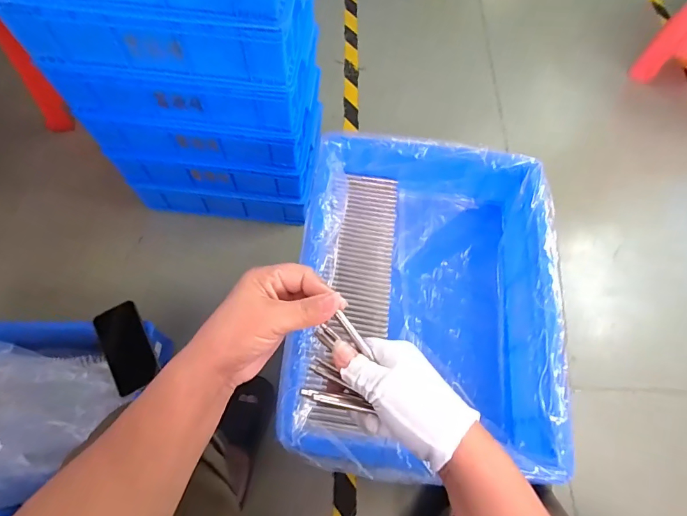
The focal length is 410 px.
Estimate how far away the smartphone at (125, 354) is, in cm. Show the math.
Edge pixels: (111, 308), (143, 388)
Actual size across the view ≈ 15.3 cm
Size in the image = √((143 − 111)² + (388 − 308)²) = 86 px
Distance = focal length × actual size ÷ size in the image = 410 × 15.3 ÷ 86 = 72.9 cm
